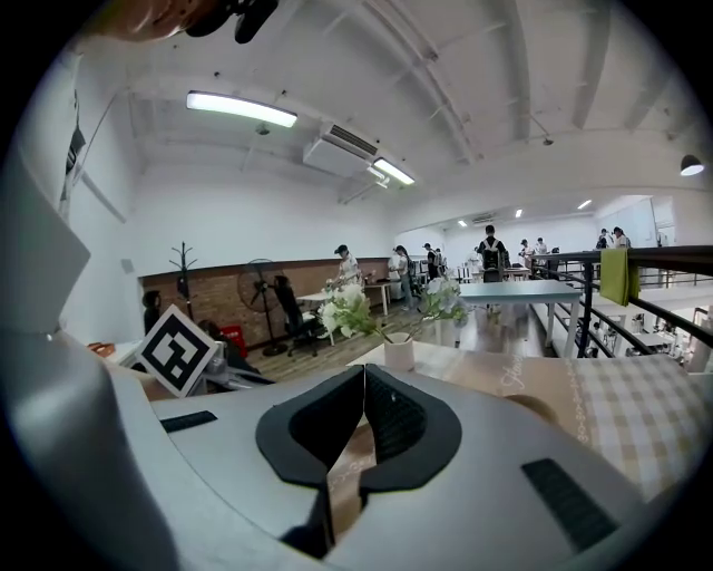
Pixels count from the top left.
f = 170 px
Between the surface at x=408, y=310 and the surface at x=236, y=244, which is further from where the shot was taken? The surface at x=408, y=310
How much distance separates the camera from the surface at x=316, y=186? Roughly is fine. 3.2 m
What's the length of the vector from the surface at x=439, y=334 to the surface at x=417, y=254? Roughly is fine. 4.2 m
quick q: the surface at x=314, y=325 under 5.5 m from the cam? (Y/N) Y
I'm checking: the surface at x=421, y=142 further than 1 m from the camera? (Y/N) Y
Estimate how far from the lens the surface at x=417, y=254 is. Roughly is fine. 5.2 m
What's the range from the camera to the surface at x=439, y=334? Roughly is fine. 1.4 m
